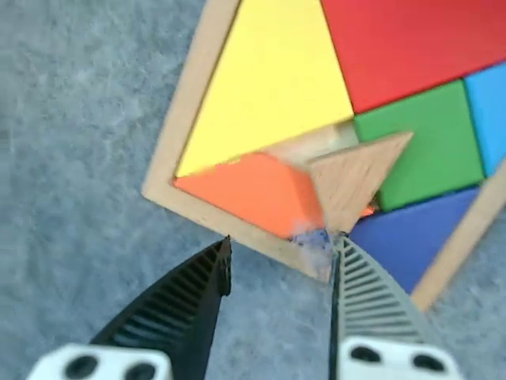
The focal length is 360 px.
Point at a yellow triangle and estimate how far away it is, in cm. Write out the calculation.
Position in the image: (277, 86)
Edges: (229, 34), (267, 144)
Apparent span = sqrt((267 - 229)**2 + (144 - 34)**2) = 116 px
True span ~ 3.8 cm
Distance from the camera = focal length * true span / apparent span = 360 * 3.8 / 116 = 11.8 cm
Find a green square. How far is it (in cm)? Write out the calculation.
Position in the image: (439, 162)
Edges: (407, 98), (437, 195)
Apparent span = sqrt((437 - 407)**2 + (195 - 98)**2) = 102 px
True span ~ 3.4 cm
Distance from the camera = focal length * true span / apparent span = 360 * 3.4 / 102 = 12.0 cm
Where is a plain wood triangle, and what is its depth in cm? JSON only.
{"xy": [349, 176], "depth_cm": 12.1}
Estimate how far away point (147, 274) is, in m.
0.156
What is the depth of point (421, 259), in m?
0.131
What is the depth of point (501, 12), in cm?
10.3
